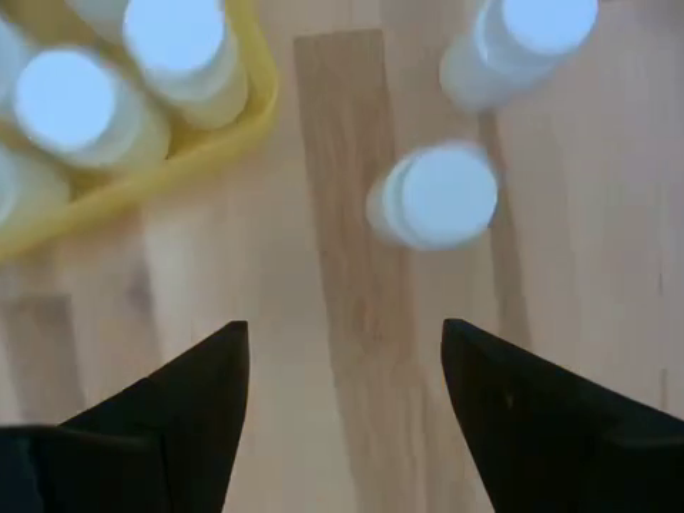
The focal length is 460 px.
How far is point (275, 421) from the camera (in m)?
0.24
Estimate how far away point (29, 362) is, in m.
0.24
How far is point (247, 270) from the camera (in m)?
0.24
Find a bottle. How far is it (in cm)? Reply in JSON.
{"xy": [180, 36], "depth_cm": 16.3}
